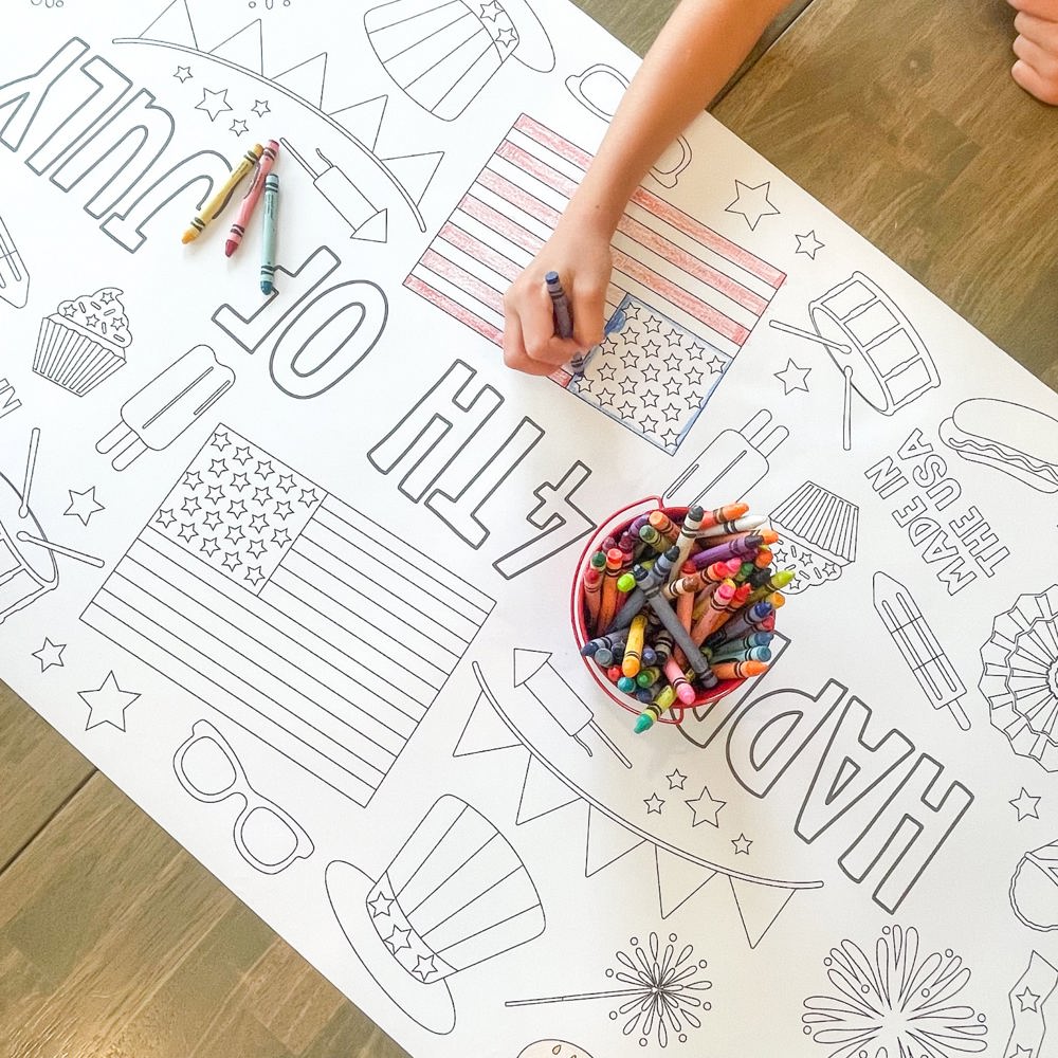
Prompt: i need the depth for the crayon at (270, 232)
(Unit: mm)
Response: Somewhere near 1034 millimetres.

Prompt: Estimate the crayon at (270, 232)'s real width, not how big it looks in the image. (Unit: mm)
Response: 8 millimetres

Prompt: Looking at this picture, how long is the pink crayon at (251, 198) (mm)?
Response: Looks like 91 millimetres.

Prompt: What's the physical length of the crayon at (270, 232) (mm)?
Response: About 89 millimetres.

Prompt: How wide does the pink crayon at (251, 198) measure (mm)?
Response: 9 millimetres or so.

